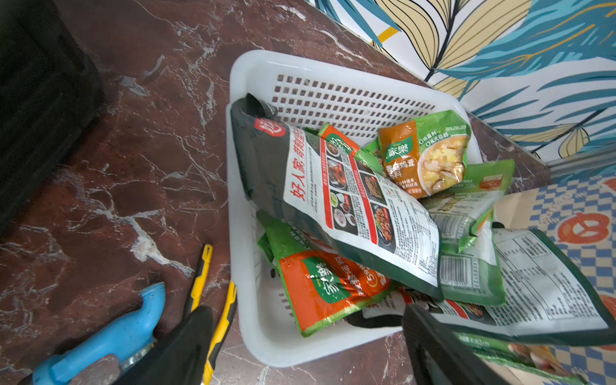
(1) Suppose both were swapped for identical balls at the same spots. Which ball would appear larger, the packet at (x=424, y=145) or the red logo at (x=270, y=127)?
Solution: the red logo
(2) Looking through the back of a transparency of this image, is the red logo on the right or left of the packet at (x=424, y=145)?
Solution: right
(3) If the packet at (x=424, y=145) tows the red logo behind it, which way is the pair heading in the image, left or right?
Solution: right
